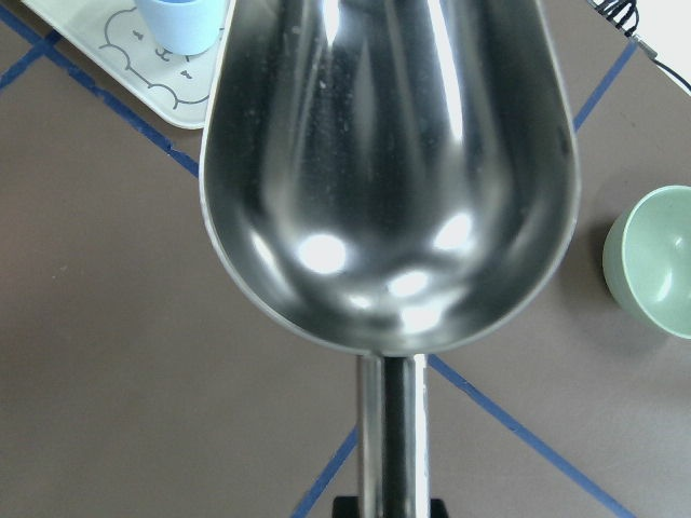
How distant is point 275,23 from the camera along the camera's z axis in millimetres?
171

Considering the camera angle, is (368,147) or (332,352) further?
(332,352)

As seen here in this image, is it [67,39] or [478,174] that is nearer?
[478,174]

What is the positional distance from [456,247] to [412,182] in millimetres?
26

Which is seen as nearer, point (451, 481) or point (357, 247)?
point (357, 247)

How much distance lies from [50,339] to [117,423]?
7.9 centimetres

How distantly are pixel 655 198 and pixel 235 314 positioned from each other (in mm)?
382

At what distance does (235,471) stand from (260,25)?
0.33 metres

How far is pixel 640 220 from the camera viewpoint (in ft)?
1.53

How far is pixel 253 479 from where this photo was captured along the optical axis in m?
0.38

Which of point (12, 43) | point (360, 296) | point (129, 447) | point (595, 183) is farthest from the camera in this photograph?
point (595, 183)

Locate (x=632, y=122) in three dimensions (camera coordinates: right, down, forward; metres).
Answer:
(0.294, -0.139, 0.513)

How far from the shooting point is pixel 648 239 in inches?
18.77

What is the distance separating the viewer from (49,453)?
0.36 m

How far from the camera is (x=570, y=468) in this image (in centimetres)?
44.2

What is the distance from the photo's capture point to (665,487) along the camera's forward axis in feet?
1.51

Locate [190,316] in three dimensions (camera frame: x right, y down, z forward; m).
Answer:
(-0.122, 0.047, 0.391)

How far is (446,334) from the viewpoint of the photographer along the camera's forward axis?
14.9 centimetres

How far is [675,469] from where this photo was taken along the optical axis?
1.527ft

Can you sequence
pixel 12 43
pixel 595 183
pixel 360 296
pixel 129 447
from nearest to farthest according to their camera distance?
1. pixel 360 296
2. pixel 129 447
3. pixel 12 43
4. pixel 595 183

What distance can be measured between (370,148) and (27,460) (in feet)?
1.14

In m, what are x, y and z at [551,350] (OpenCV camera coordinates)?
(0.186, 0.085, 0.455)

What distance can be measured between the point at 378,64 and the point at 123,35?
0.33 m
